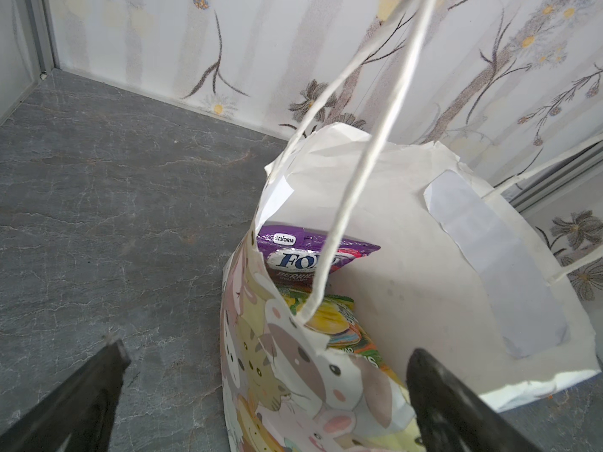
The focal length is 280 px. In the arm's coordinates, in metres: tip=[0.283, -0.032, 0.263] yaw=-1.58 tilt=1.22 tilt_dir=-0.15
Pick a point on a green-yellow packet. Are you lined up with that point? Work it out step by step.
Green-yellow packet: at (333, 319)
Where the gripper would land if it went straight down: (166, 432)
Error right in the picture ≈ 0.128 m
Error up in the picture ≈ 0.075 m
Picture right, in the arm's axes = (cos(yaw), sin(yaw)) = (cos(-1.58), sin(-1.58)) = (-0.009, -1.000)
Picture up, in the arm's axes = (-sin(yaw), cos(yaw)) = (1.000, -0.009)
Move = error right × picture right + error up × picture up = 0.128 × (-0.009, -1.000) + 0.075 × (1.000, -0.009) = (0.074, -0.129) m
New position = tip + move = (0.283, -0.032) + (0.074, -0.129) = (0.357, -0.161) m
Length of the move = √(0.074² + (-0.129)²) = 0.149 m
Lined up (within 0.02 m)? 0.149 ≥ 0.02, so no
